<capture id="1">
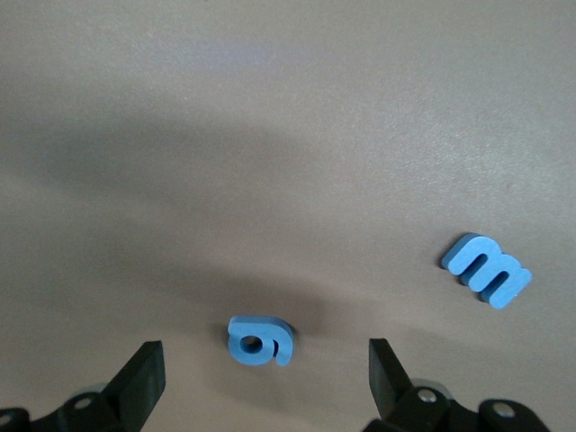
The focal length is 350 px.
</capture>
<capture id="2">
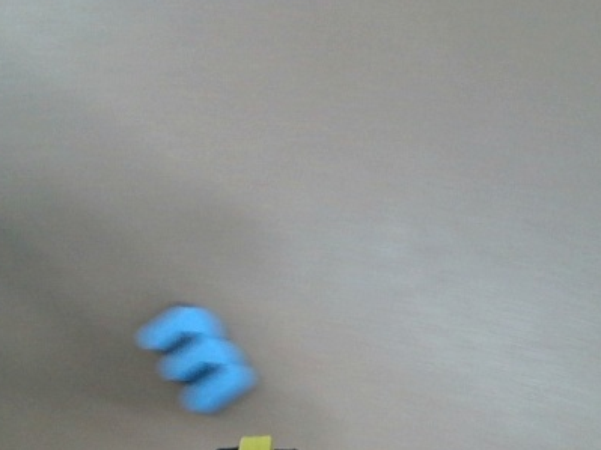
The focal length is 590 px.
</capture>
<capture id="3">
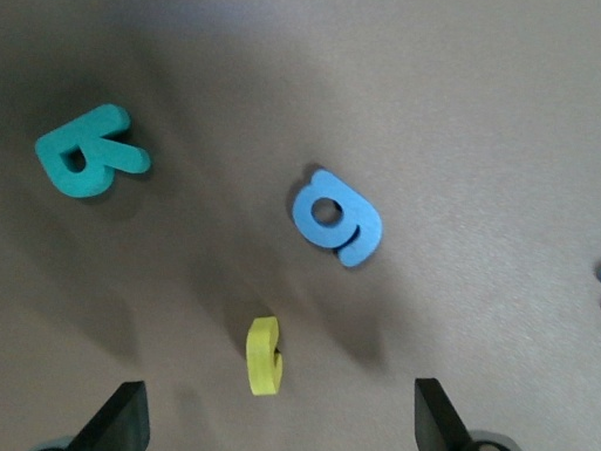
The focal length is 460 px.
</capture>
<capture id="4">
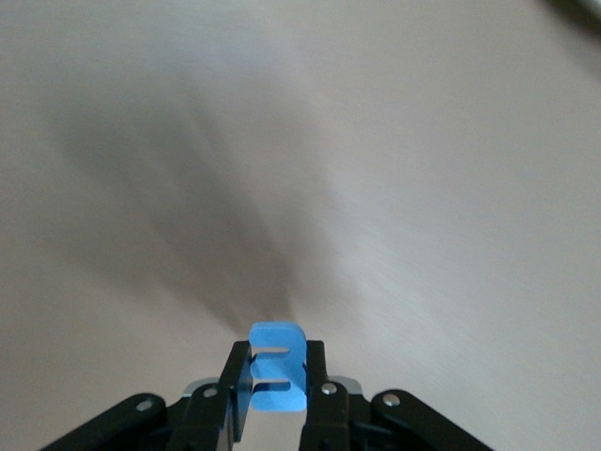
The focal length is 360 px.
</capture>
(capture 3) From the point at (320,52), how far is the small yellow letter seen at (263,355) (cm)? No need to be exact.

Around 11 cm, point to point.

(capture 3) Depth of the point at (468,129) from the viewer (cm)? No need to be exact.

That's 16 cm.

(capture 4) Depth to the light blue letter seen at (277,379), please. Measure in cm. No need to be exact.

Looks like 14 cm.

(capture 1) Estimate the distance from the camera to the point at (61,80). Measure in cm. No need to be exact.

Estimated at 16 cm.

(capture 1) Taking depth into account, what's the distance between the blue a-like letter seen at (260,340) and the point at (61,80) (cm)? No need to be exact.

approx 16 cm

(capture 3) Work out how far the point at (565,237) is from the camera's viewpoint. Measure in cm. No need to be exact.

I'd say 16 cm.

